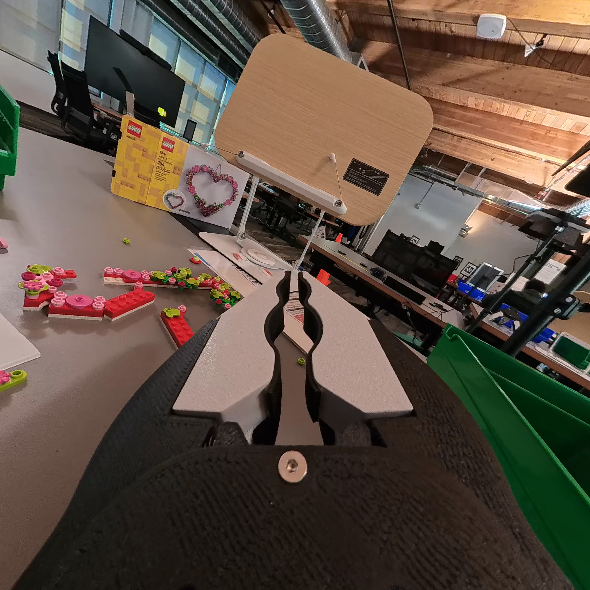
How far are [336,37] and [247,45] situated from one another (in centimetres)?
259.2

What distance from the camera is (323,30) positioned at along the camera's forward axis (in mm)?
2951

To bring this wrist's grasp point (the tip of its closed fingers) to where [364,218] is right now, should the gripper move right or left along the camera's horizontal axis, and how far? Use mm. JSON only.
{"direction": "right", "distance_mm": 122}

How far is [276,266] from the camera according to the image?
19.77 inches

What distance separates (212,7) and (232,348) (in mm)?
6216

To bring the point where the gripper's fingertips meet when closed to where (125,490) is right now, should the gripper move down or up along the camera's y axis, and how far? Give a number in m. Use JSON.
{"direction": "down", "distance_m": 0.052}

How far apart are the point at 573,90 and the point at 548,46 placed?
62.1 centimetres

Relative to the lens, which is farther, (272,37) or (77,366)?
(272,37)

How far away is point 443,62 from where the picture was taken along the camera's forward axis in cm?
354.4

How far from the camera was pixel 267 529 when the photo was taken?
0.042 metres

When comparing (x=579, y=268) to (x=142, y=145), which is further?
(x=142, y=145)

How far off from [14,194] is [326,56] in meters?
0.509

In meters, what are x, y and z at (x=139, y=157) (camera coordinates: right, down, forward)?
(-0.287, -0.253, 0.457)

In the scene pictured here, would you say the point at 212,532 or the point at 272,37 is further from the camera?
the point at 272,37

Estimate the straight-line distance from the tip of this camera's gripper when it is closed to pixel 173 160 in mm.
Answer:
476

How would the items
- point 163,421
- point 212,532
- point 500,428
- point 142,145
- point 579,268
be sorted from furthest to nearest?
point 142,145 > point 579,268 > point 500,428 > point 163,421 > point 212,532

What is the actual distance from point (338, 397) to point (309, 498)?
0.026 meters

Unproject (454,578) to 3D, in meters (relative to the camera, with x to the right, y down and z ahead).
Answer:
(0.024, 0.043, 0.037)

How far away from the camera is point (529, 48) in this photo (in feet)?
8.807

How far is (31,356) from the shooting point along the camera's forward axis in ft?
0.513

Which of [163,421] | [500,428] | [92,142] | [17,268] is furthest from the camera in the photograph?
[92,142]

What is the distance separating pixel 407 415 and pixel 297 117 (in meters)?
0.504

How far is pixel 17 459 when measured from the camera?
0.115 m

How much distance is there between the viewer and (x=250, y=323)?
0.095 m

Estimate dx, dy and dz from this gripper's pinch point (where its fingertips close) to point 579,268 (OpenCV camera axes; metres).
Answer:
(0.407, -0.024, 0.201)

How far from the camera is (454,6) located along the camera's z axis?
246.7 centimetres

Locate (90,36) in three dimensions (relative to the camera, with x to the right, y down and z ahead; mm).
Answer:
(-3342, -4214, 4039)
